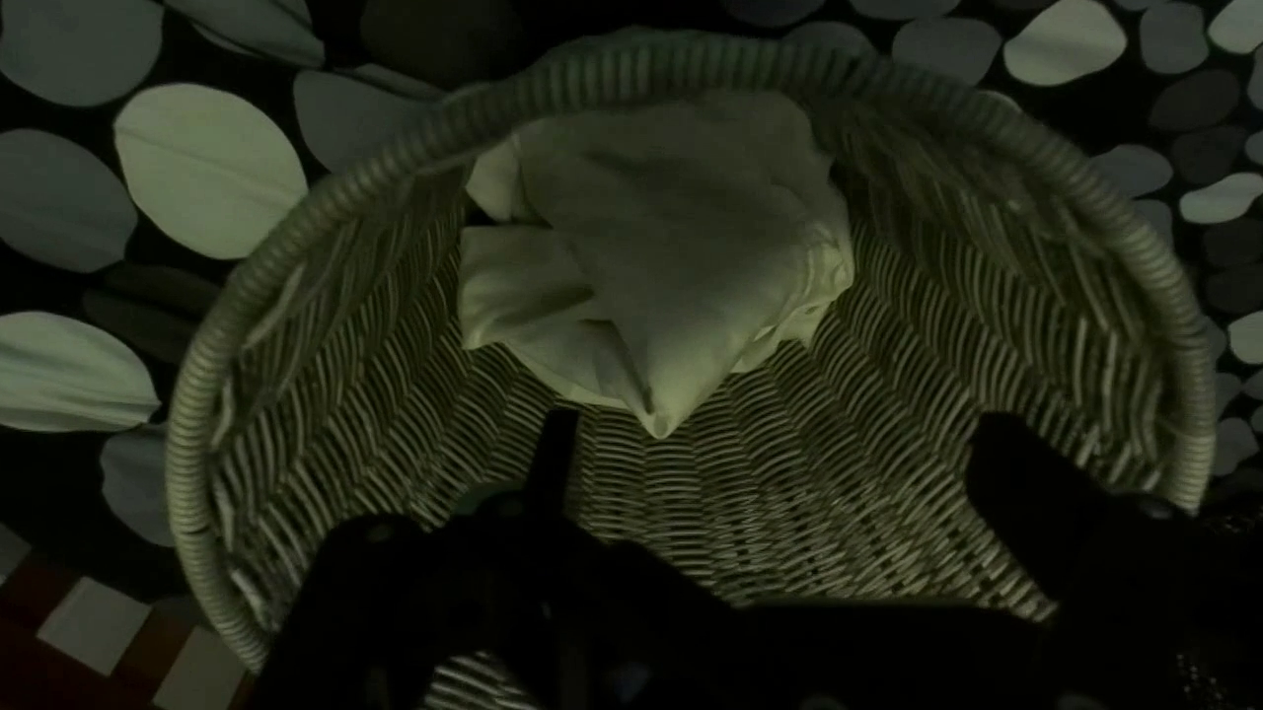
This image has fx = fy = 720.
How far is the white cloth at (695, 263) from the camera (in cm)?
34.5
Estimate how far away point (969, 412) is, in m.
0.285
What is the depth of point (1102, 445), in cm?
21.5
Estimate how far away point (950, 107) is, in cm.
13.4
